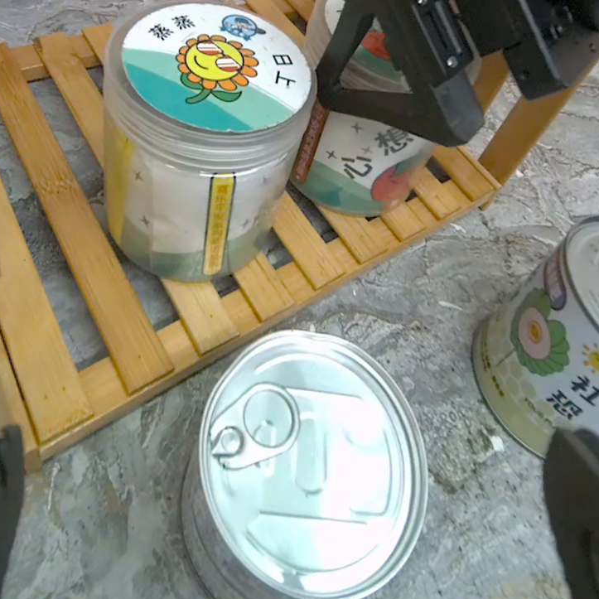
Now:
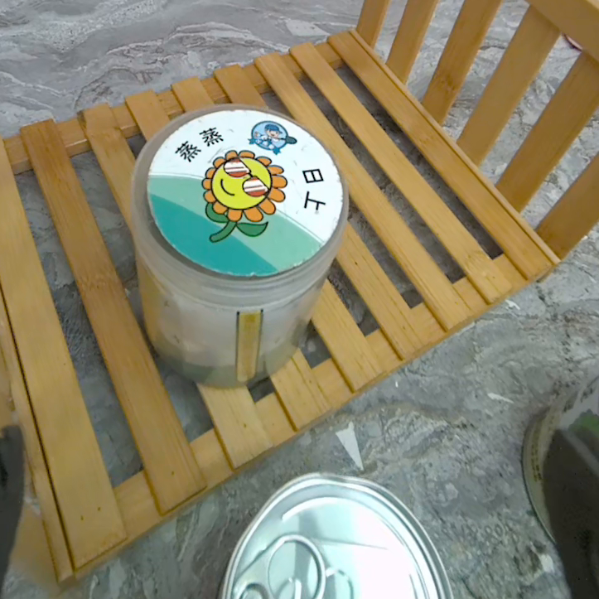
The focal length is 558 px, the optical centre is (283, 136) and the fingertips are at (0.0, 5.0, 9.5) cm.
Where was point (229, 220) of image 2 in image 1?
[203, 88]
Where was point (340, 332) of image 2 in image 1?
[302, 239]
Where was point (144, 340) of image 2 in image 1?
[108, 242]
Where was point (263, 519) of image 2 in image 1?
[236, 373]
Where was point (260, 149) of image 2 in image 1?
[231, 35]
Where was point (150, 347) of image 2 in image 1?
[114, 248]
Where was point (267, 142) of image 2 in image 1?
[237, 31]
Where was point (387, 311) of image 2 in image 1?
[345, 222]
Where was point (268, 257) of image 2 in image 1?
[243, 118]
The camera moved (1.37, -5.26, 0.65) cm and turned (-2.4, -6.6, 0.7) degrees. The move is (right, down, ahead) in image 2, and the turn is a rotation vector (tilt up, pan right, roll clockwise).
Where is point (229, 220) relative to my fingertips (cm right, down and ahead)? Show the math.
Match in image 1: (203, 88)
Lens distortion: small
Without the rotation = (203, 88) rotated by (2.4, 6.6, -0.7) degrees = (267, 66)
Parallax in y = 66 - 220 = -154 px
Pixels from centre = 66 - 136 = -70 px
Depth = (focal length × move down - pixels from centre × move ahead) / parallax = (558 × (-5.26) - (-70) × 0.65) / (-154) = (-2935.08 - (-45.5)) / (-154) = -2889.58 / (-154) = 18.8 cm
Right of the camera = (x - centre x) × depth / focal length = (229 - 283) × 18.8 / 558 = -1.8 cm
Down from the camera = (y - centre y) × depth / focal length = (220 - 136) × 18.8 / 558 = 2.8 cm
Offset = (right, down, depth) - fingertips = (-1.8, 2.8, 18.8) - (0.0, 5.0, 9.5) = (-1.8, -2.2, 9.3) cm
Would the fingertips close on that exact spot? no
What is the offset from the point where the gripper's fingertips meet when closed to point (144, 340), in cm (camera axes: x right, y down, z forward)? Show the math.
Match in image 1: (108, 242)
Lens distortion: small
Without the rotation = (108, 242) rotated by (2.4, 6.6, -0.7) degrees = (178, 217)
Parallax in y = 217 - 340 = -123 px
Pixels from centre = 217 - 136 = 81 px
Depth = (focal length × move down - pixels from centre × move ahead) / parallax = (558 × (-5.26) - 81 × 0.65) / (-123) = (-2935.08 - 52.65) / (-123) = -2987.73 / (-123) = 24.3 cm
Right of the camera ≈ -6.1 cm
Down from the camera ≈ 8.3 cm
Offset = (right, down, depth) - fingertips = (-6.1, 8.3, 24.3) - (0.0, 5.0, 9.5) = (-6.1, 3.3, 14.8) cm
Would the fingertips close on that exact spot? no
